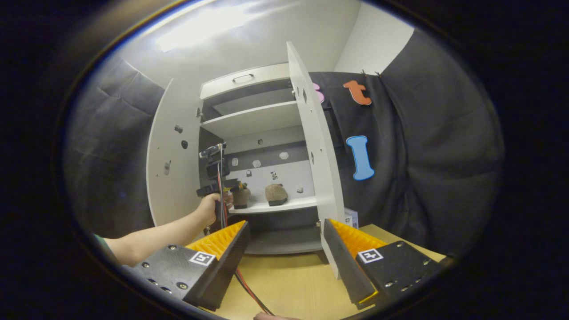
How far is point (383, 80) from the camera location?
80.8cm

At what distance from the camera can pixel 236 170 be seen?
0.810m

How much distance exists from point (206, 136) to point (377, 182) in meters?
1.063

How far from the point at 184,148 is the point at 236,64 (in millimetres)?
1789

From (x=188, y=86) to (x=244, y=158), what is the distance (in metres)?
0.559

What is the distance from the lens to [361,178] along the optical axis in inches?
31.89

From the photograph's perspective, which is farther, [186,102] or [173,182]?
[186,102]

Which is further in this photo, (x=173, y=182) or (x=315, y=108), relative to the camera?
(x=173, y=182)

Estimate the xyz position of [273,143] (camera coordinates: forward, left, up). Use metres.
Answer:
(0.813, 0.070, 0.131)

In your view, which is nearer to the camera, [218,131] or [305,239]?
[305,239]

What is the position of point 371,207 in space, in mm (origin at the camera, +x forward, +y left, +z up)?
(789, -578, -338)

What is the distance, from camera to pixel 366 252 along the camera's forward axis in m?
0.067

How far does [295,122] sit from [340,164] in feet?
1.287

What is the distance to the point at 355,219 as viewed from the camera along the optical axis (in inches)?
19.10

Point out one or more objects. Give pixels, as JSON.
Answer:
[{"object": "counter", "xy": [293, 284]}]

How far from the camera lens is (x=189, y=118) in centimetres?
48.1

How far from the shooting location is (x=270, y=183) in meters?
0.777

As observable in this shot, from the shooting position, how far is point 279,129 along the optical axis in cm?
82.3
